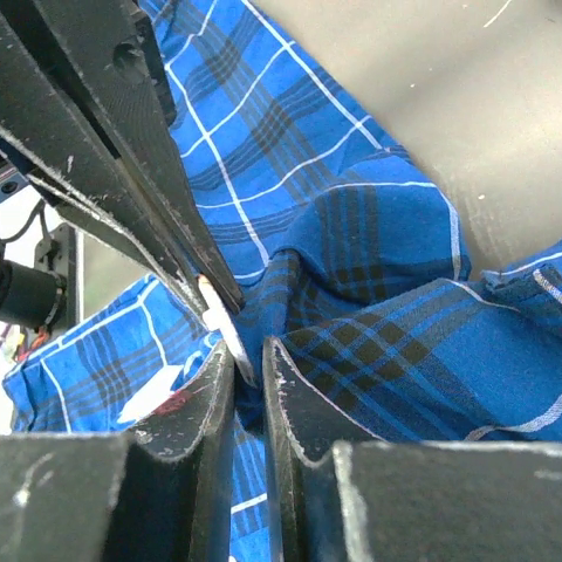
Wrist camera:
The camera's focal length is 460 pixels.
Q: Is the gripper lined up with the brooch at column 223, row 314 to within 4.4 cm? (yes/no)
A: Yes.
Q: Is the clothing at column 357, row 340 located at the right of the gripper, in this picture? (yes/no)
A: Yes.
